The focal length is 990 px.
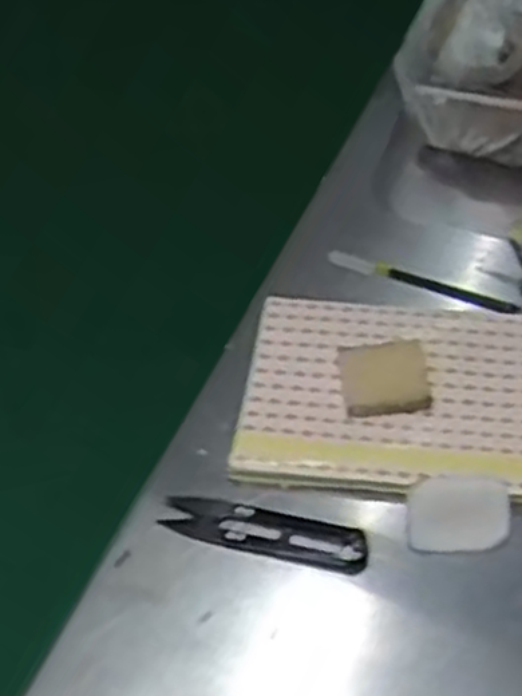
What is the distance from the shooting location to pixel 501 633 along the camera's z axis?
428 millimetres

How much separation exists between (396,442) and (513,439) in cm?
5.9

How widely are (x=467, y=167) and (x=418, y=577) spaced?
0.32 meters

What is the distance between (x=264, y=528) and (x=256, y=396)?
0.260ft

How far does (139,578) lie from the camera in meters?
0.46

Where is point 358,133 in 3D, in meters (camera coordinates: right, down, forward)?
(0.067, -0.143, 0.698)

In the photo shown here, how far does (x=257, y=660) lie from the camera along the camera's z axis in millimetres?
429

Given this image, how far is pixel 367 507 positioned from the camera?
0.47 meters

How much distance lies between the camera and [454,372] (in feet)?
1.72

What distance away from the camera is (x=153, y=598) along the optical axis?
455 millimetres

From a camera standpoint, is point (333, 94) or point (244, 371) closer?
point (244, 371)

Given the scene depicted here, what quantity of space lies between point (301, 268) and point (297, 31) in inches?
25.48

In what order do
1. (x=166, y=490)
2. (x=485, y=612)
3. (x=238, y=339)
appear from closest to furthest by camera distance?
(x=485, y=612)
(x=166, y=490)
(x=238, y=339)

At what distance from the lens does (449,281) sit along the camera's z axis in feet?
1.92

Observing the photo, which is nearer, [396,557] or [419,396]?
[396,557]

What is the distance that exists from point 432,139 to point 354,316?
0.17m

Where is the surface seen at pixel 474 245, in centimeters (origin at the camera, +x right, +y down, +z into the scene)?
(13.2, -6.2, 61.8)

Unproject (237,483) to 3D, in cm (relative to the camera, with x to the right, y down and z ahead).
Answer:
(-1.2, 6.8, 49.0)

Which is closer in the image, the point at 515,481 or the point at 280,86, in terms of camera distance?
the point at 515,481

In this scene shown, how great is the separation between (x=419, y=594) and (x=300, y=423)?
0.11 m

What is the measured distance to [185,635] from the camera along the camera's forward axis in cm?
44.1

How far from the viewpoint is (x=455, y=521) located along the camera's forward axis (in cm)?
46.5

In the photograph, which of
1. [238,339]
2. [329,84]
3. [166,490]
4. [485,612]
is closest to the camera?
[485,612]
